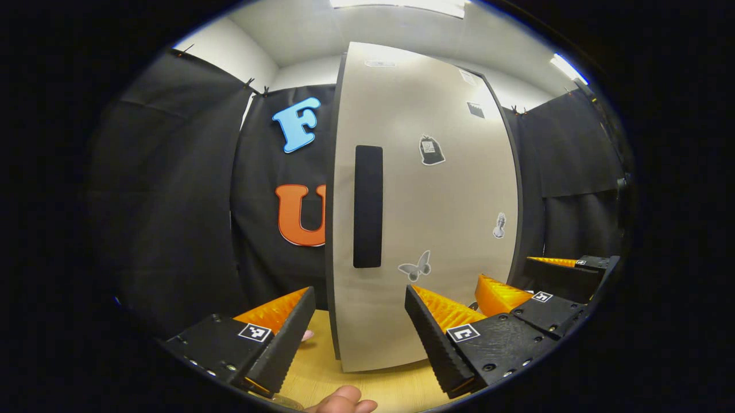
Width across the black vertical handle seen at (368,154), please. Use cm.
4.0 cm

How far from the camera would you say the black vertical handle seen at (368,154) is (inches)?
10.3 in

